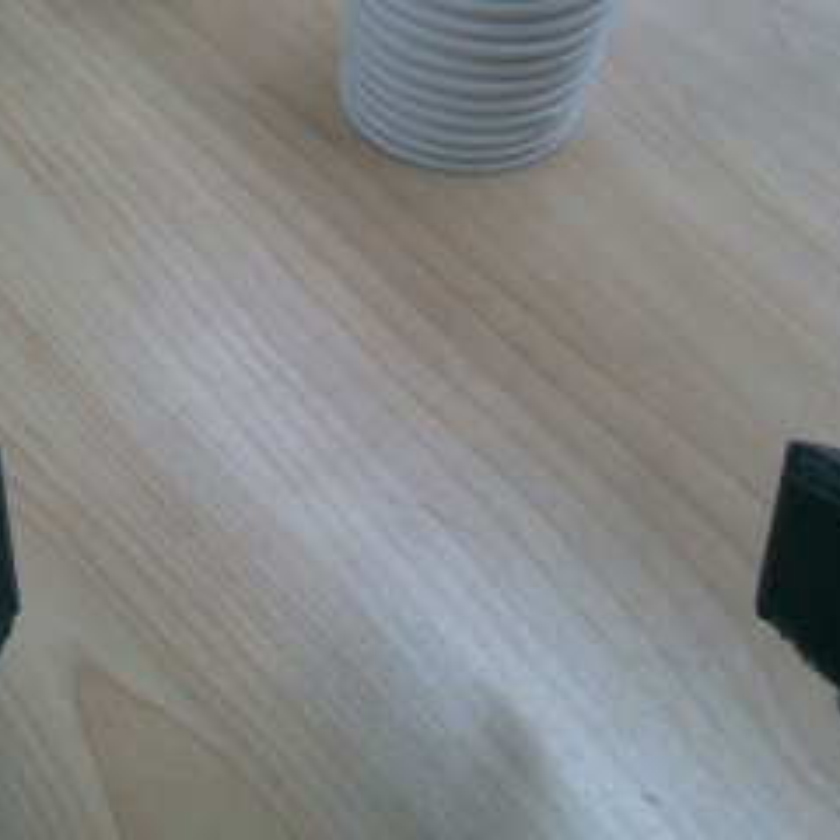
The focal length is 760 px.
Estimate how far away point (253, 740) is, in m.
0.140
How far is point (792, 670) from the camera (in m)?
0.148
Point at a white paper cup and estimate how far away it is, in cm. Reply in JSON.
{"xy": [463, 71], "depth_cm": 18.7}
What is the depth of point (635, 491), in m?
0.167
